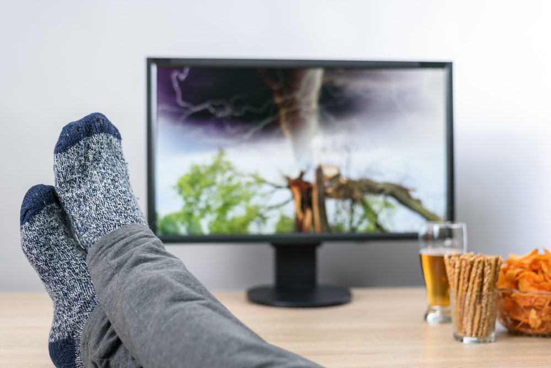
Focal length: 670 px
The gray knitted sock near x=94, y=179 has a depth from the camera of 3.4 feet.
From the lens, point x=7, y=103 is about 4.4 feet away.
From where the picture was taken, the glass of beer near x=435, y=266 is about 3.5 feet away.
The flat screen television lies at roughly 4.0 feet from the camera.
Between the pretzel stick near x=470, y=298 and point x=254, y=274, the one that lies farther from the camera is point x=254, y=274.
